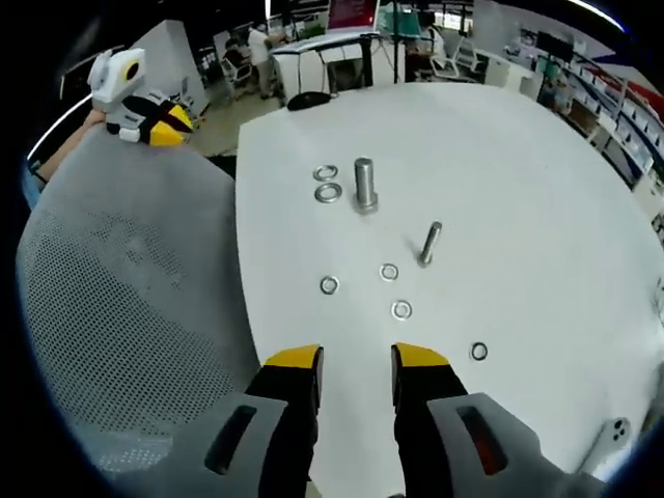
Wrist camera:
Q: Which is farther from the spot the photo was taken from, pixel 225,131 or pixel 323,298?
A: pixel 225,131
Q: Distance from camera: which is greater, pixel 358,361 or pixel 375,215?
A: pixel 375,215
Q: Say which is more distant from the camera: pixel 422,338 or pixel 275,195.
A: pixel 275,195
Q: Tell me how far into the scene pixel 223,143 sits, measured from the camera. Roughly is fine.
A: approximately 229 cm
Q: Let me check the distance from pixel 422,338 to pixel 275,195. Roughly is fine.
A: approximately 26 cm
